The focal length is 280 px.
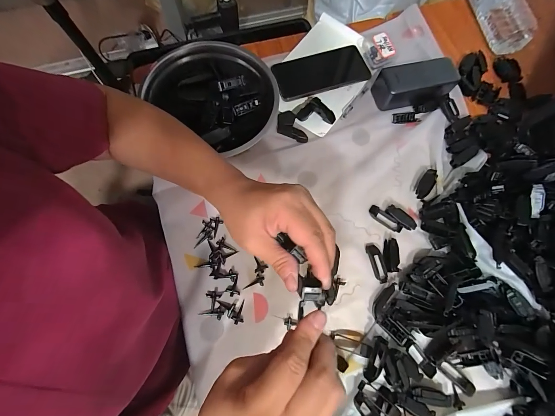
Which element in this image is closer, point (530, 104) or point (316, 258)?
point (316, 258)

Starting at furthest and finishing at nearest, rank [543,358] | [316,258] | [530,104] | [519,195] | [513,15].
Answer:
[513,15] → [530,104] → [519,195] → [543,358] → [316,258]

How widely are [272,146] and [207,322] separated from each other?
28.4 centimetres

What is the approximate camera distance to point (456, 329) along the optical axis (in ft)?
1.236

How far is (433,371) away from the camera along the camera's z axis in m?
0.369

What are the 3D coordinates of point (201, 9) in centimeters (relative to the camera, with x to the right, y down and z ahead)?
(-30.7, -80.2, 111.5)

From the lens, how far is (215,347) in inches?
14.42

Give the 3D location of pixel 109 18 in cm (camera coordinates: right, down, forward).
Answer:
(-81.4, -91.9, 133.6)

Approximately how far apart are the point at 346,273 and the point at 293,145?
0.220 m

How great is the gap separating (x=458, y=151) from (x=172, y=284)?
1.618 ft

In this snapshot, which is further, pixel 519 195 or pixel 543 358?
pixel 519 195

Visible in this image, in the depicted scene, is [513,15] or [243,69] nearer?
[243,69]

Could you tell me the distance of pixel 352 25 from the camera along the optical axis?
0.532m

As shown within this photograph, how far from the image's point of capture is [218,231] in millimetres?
415

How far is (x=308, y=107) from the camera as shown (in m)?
0.465

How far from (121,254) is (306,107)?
0.356 meters

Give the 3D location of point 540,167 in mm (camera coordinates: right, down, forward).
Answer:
(393, -60, 411)

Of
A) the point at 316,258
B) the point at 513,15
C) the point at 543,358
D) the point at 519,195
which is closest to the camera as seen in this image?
the point at 316,258

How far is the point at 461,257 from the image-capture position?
0.384m

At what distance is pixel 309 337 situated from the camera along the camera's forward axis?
191mm

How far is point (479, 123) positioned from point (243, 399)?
539mm

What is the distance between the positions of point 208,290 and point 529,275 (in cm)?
42.7

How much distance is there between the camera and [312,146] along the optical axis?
0.449 m
